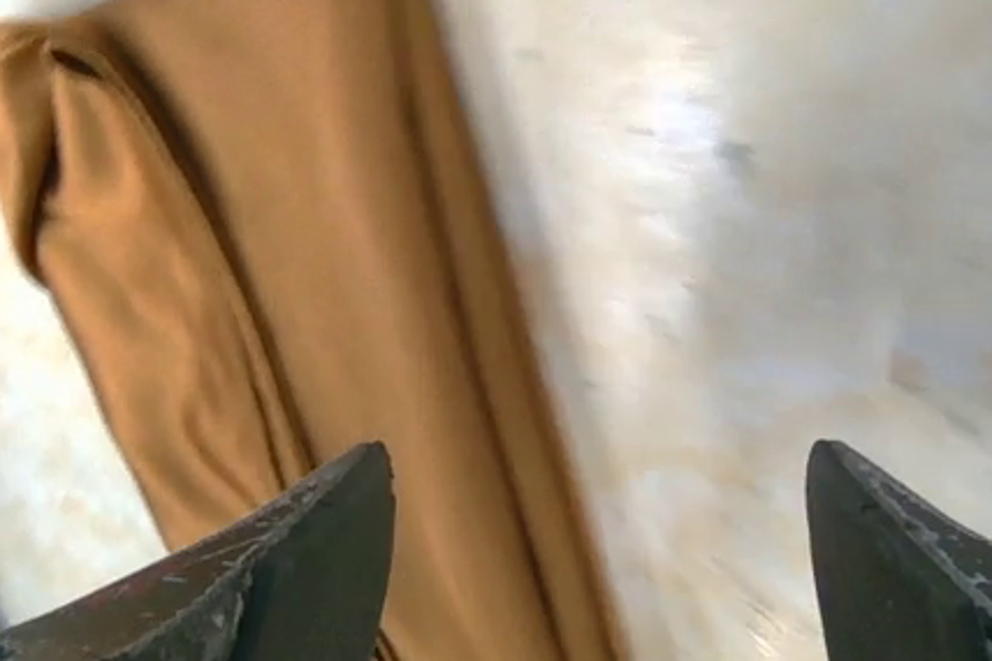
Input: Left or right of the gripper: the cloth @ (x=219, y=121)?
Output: left
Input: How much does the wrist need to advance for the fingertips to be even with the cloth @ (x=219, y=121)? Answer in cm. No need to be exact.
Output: 10 cm
